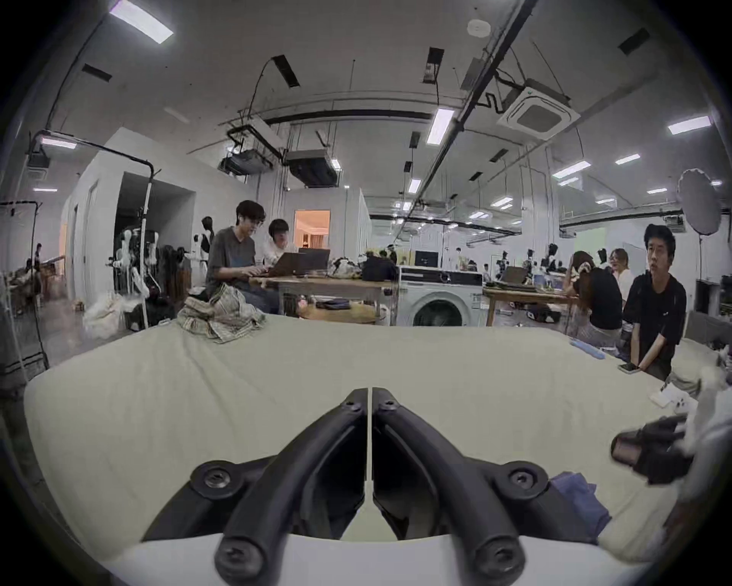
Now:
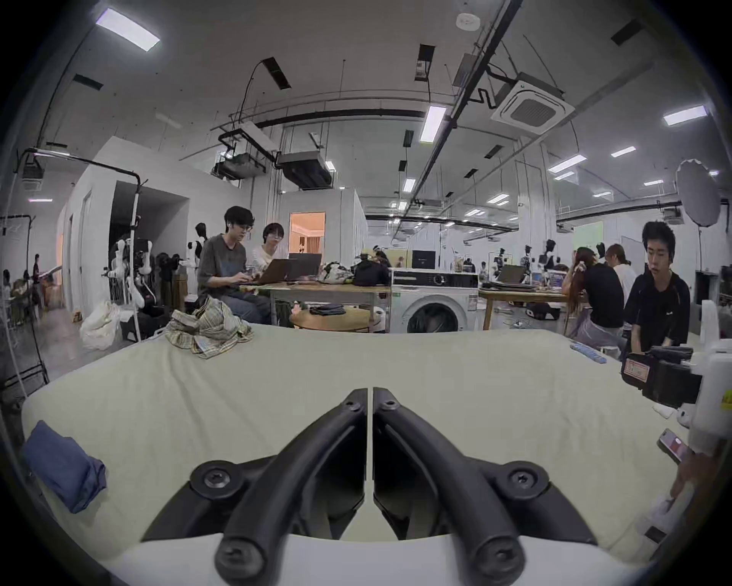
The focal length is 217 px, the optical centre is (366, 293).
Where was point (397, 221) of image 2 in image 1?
[401, 221]
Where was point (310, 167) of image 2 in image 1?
[317, 165]
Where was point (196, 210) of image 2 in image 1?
[202, 204]
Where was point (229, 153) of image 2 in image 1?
[236, 149]
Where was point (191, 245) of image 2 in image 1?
[197, 238]
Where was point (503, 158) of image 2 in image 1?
[508, 162]
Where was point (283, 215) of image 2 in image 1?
[288, 212]
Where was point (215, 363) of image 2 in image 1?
[231, 348]
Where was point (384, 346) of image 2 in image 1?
[391, 339]
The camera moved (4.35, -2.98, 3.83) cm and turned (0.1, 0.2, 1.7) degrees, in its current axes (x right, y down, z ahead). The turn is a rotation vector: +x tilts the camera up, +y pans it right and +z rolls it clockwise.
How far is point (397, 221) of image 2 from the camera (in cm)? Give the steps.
Same point in image 1: (401, 221)
Lens distortion: small
Corrected for the turn = (401, 221) rotated by (-0.1, -0.2, -1.7) degrees = (398, 220)
Disparity in x = 398 − 397 = 1 px, too small to triangulate
Depth by eye ≈ 776.7 cm
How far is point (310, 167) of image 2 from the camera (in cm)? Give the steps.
Same point in image 1: (317, 165)
Lens distortion: too large to triangulate
Depth by eye ≈ 454.6 cm
